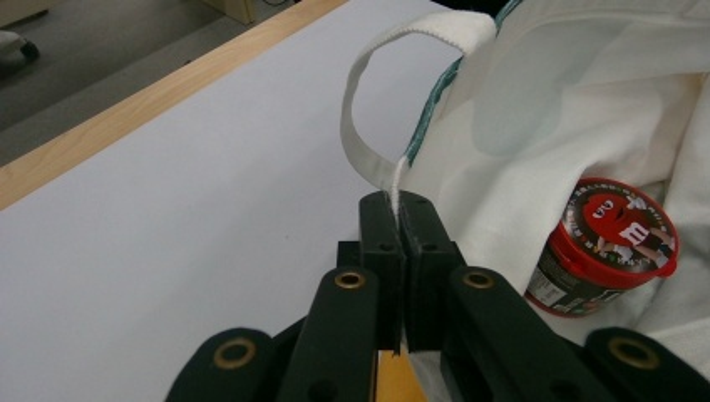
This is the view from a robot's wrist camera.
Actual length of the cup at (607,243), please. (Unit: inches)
3.4
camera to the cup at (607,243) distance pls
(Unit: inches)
7.5
